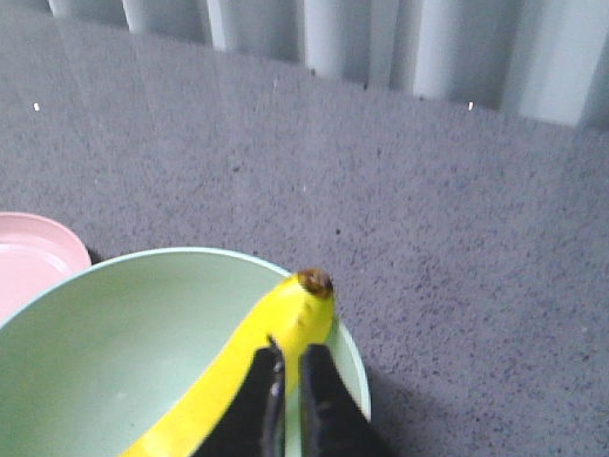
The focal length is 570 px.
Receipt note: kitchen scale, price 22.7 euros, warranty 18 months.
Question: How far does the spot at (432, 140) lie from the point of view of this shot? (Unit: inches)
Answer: around 22.1 inches

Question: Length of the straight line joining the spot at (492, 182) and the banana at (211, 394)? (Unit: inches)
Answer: around 13.0 inches

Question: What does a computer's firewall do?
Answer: A firewall monitors network traffic and blocks connections that break its security rules.

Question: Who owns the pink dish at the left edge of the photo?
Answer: Can't tell from the photo

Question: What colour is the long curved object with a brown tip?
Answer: Yellow

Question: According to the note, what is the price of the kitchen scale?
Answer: The kitchen scale costs 22.7 euros.

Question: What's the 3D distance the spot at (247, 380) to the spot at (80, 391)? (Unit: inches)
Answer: around 10.6 inches

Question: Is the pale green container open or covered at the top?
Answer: Open at the top

